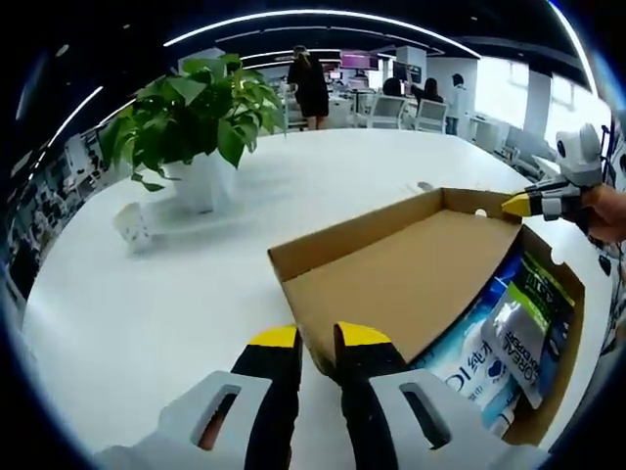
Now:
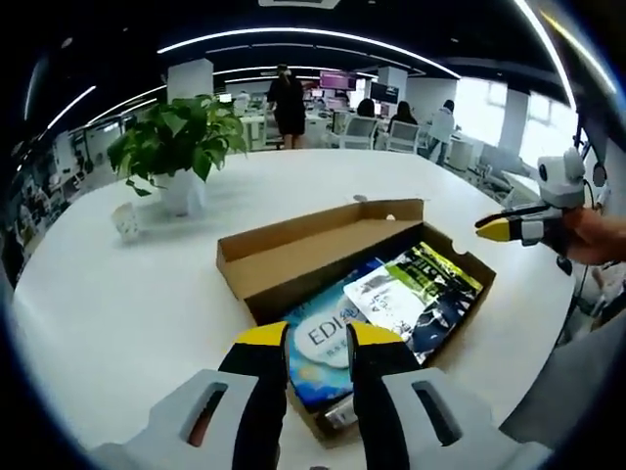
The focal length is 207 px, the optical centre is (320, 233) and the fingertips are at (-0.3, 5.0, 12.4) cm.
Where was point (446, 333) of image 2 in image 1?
[557, 362]
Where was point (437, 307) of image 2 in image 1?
[551, 334]
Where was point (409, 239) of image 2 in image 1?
[516, 249]
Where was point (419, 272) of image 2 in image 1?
[534, 293]
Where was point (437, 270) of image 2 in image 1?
[545, 287]
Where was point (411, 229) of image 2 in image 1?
[517, 236]
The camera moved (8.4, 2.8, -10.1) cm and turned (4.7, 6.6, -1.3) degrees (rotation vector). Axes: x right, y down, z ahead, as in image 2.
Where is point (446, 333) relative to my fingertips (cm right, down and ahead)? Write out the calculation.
Match in image 1: (557, 362)
Lens distortion: too large to triangulate
Depth ~ 17.3 cm
Right of the camera ~ 13.5 cm
Down from the camera ~ 10.8 cm
Offset = (right, down, depth) - fingertips = (13.5, 10.8, 17.3) - (-0.3, 5.0, 12.4) = (13.8, 5.8, 4.9) cm
Between the fingers? no
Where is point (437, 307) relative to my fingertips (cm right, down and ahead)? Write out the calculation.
Match in image 1: (551, 334)
Lens distortion: too large to triangulate
Depth ~ 19.7 cm
Right of the camera ~ 13.3 cm
Down from the camera ~ 8.5 cm
Offset = (right, down, depth) - fingertips = (13.3, 8.5, 19.7) - (-0.3, 5.0, 12.4) = (13.6, 3.5, 7.3) cm
Between the fingers? no
